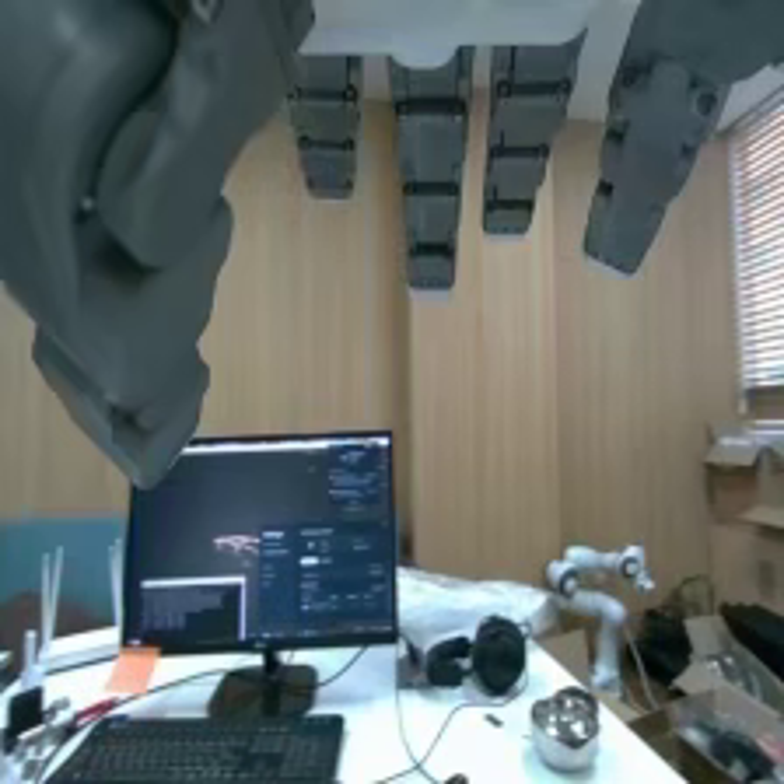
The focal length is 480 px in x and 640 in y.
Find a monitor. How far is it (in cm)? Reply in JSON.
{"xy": [246, 544], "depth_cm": 98.3}
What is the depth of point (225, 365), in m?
2.653
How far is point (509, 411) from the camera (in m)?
2.666
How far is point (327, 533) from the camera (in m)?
0.993
